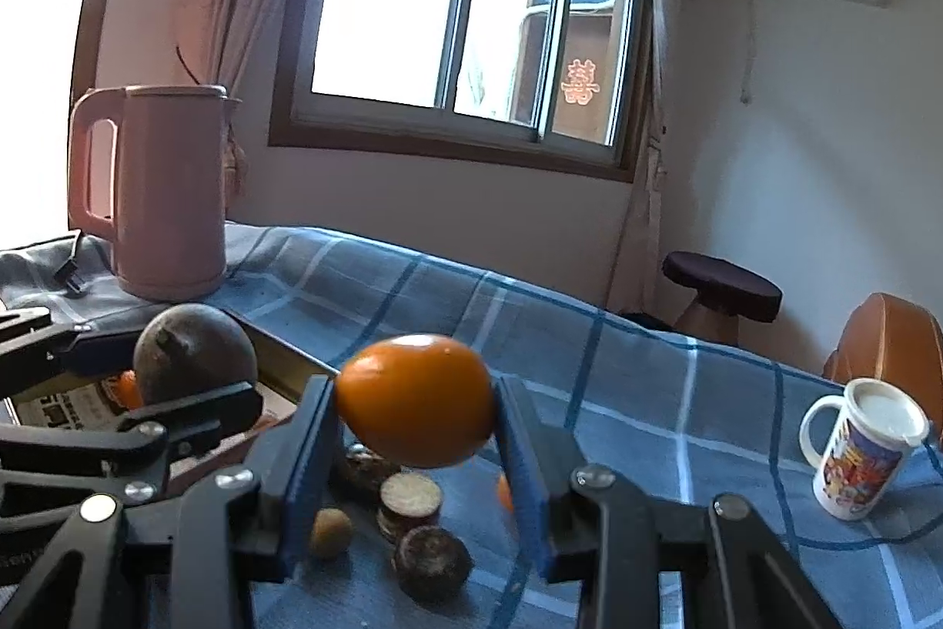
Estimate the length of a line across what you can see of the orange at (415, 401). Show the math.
Real size ≈ 3.2 cm
Edge pixels: (409, 335), (421, 467)
Apparent size = sqrt((421 - 409)^2 + (467 - 335)^2) = 133 px
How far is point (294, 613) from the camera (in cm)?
17.3
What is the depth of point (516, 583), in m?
0.207
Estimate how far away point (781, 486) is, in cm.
27.5
